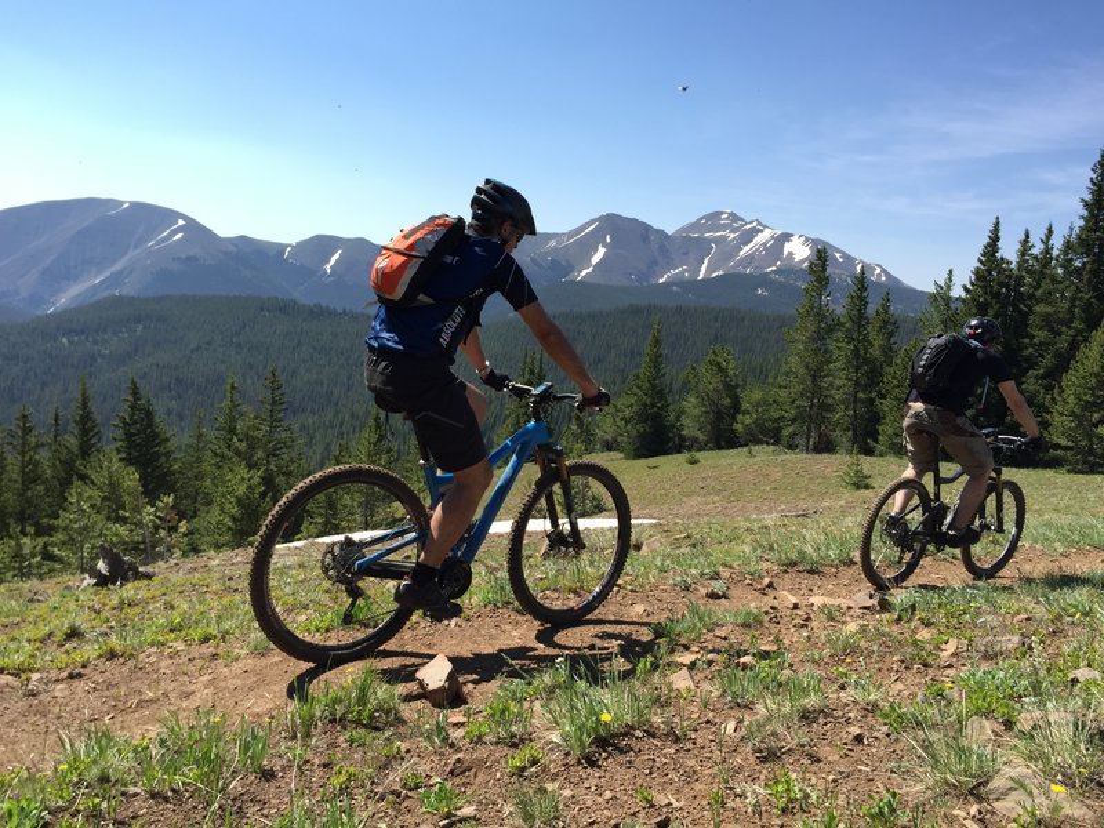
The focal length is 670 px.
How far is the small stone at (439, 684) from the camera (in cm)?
411.3
